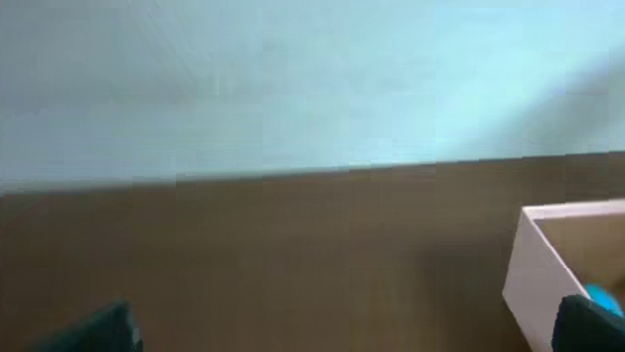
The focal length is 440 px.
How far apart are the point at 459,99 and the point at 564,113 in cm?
16.1

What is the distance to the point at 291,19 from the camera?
21.10 inches

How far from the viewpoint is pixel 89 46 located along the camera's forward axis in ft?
1.805

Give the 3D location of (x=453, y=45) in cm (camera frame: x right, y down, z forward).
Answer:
(18.3, -16.9, 55.1)

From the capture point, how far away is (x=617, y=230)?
35.8cm

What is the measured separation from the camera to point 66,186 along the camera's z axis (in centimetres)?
62.6

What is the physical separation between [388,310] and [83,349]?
0.350 metres

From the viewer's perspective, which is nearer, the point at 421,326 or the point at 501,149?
the point at 421,326

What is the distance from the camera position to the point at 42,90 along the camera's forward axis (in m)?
0.577

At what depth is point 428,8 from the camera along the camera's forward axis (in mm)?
529

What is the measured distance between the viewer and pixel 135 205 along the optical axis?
22.69 inches

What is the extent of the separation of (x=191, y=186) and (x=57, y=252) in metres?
0.172

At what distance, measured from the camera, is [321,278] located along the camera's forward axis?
441 millimetres

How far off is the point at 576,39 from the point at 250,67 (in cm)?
43.0

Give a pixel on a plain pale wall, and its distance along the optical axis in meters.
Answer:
(321, 44), 0.550 meters

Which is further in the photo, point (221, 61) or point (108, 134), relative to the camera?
point (108, 134)

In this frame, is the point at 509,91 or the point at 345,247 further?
the point at 509,91

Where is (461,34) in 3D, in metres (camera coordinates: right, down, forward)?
(0.192, -0.181, 0.544)
